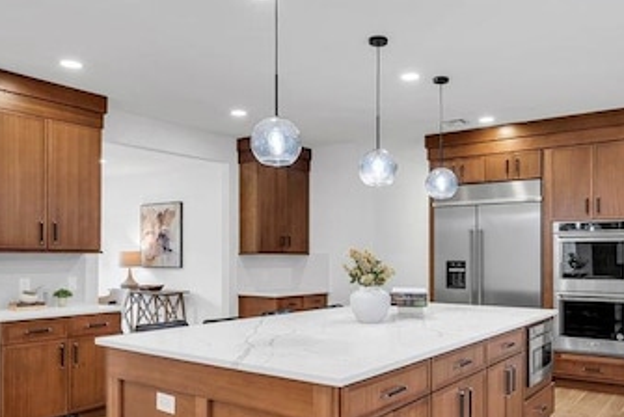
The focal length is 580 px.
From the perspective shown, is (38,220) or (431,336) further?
(38,220)

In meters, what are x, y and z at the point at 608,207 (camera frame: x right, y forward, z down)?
(2.68, 5.00, -0.01)

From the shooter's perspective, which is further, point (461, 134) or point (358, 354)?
point (461, 134)

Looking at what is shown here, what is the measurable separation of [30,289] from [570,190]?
15.4ft

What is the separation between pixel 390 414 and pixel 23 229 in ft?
11.0

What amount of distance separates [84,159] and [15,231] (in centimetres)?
79

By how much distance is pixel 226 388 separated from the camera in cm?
224

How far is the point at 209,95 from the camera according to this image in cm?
493

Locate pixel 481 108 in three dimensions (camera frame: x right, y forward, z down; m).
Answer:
(1.51, 5.06, -0.87)

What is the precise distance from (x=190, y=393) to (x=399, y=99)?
10.6ft

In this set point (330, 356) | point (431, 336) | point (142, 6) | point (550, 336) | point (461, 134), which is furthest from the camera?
point (461, 134)

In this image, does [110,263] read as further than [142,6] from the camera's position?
Yes

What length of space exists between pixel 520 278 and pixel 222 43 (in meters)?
3.46

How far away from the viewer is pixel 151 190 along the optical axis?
8121mm

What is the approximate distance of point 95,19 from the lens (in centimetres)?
339

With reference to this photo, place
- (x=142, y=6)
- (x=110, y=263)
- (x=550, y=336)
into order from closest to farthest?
(x=142, y=6) → (x=550, y=336) → (x=110, y=263)

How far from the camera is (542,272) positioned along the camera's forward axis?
5.24 meters

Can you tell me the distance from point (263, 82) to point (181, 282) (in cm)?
357

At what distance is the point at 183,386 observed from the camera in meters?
2.40

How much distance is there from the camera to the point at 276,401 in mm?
2083

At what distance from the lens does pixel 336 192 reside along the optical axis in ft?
23.0

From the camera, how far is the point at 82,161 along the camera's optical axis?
4828 mm

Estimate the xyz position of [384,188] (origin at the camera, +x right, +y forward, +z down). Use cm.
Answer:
(86, 670, -22)
